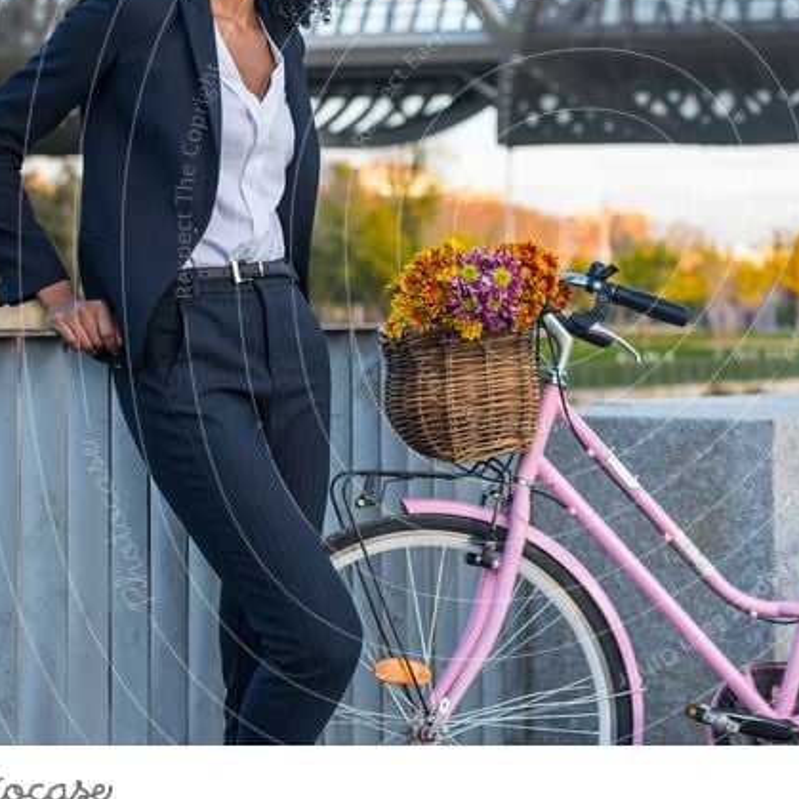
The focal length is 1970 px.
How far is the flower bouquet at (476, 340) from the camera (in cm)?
255.9
